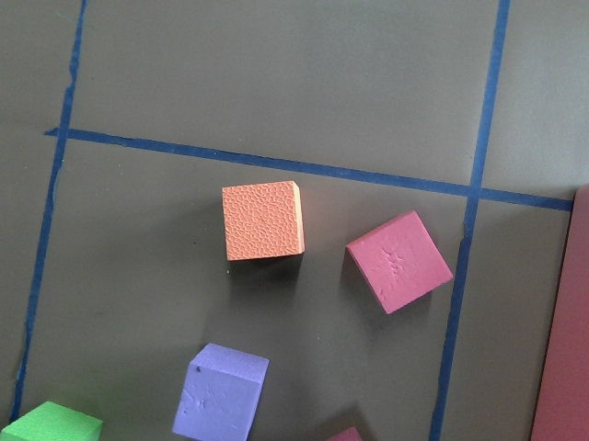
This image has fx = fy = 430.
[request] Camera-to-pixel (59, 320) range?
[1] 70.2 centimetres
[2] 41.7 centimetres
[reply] 2
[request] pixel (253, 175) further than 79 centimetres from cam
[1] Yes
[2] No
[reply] 2
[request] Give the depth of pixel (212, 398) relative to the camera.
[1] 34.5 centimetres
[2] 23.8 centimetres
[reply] 1
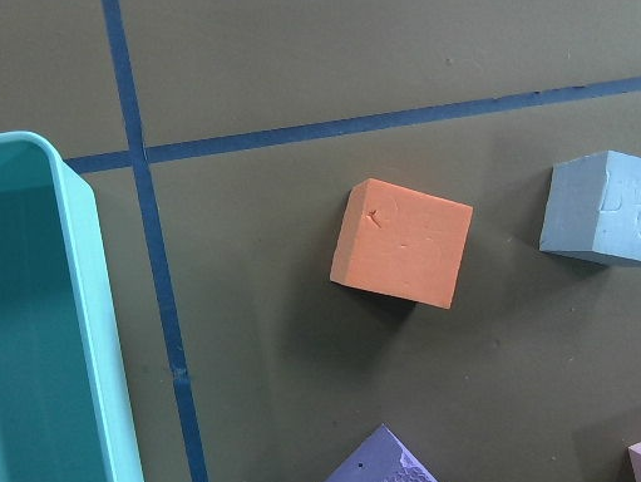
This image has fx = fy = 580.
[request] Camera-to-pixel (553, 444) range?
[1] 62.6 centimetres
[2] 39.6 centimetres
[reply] 2
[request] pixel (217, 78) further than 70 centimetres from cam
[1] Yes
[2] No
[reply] 2
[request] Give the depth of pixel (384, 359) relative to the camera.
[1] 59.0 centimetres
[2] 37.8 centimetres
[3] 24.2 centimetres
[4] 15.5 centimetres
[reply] 2
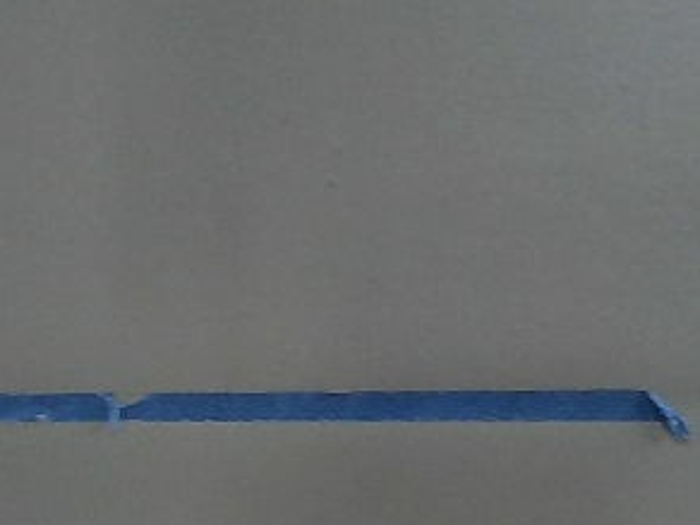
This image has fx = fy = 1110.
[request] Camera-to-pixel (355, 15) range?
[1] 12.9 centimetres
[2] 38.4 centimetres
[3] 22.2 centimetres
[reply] 2
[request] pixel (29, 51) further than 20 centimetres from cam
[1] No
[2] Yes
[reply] 2
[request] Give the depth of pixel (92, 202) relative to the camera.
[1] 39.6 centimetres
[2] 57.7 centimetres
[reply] 1
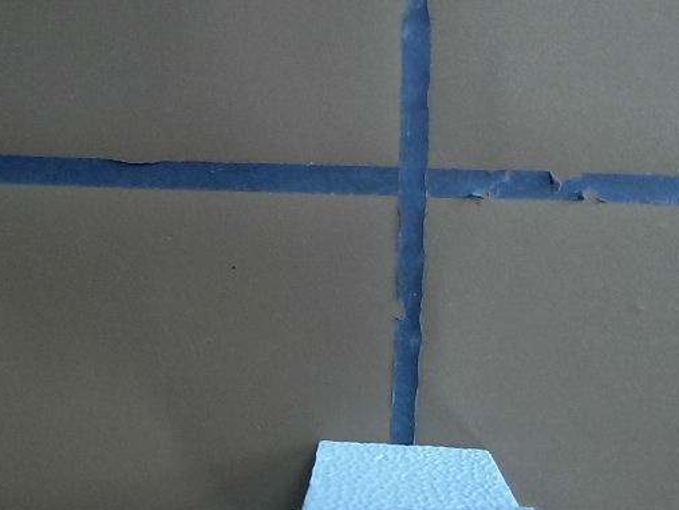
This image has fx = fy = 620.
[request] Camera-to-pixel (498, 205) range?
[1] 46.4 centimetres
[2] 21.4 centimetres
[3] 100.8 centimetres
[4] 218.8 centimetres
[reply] 2
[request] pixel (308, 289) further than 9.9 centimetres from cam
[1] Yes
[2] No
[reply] 1
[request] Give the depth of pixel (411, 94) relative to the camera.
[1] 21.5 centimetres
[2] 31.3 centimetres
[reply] 1
